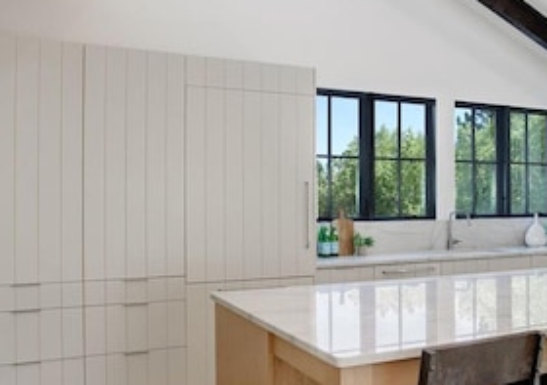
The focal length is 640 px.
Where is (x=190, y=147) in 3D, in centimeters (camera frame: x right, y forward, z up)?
(-50, 426, 28)

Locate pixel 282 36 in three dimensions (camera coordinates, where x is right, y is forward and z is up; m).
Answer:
(0.10, 5.13, 1.22)

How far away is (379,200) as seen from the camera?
5445mm

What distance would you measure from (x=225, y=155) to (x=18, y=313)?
1520 mm

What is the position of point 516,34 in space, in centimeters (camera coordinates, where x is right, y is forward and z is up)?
(235, 590, 153)

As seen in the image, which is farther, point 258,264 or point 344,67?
point 344,67

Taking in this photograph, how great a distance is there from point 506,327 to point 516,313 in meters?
0.26

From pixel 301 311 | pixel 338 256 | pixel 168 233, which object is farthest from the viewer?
pixel 338 256

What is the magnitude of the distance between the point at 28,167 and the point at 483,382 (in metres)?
3.00

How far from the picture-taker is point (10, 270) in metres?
3.93

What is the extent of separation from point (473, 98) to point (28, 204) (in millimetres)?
3864

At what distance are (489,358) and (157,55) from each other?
305cm

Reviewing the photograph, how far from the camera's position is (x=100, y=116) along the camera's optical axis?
410 centimetres

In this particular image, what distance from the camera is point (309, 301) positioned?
8.90ft

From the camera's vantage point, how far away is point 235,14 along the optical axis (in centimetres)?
500

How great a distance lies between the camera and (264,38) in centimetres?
507

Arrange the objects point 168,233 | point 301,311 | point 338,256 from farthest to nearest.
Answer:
point 338,256
point 168,233
point 301,311

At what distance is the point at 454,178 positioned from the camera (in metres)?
5.66

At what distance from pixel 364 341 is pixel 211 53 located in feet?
11.1

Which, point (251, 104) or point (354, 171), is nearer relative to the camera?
point (251, 104)

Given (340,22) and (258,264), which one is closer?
(258,264)

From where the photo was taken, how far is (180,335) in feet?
13.8

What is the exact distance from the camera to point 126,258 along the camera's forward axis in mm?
4111
